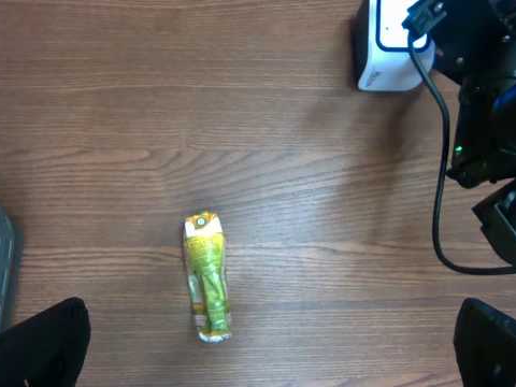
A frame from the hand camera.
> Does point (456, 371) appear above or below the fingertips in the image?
below
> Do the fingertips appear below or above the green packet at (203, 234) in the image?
below
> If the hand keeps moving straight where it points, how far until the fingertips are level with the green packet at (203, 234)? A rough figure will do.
roughly 10 inches
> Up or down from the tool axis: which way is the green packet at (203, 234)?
down
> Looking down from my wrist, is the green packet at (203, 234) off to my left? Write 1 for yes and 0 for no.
1
